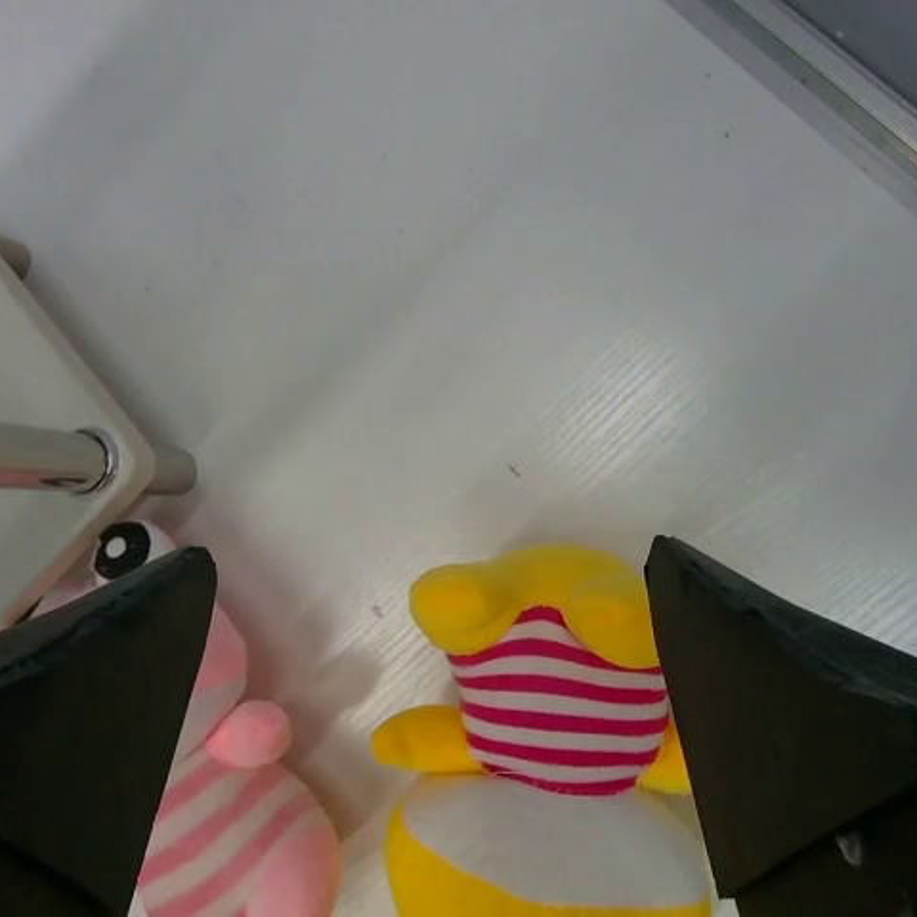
width across the pink-striped shirt near (558, 721) = 0.053 m
est. length of the pink-striped shirt near (558, 721) = 0.076 m
the pink-striped shirt near (558, 721) z-depth = 0.261 m
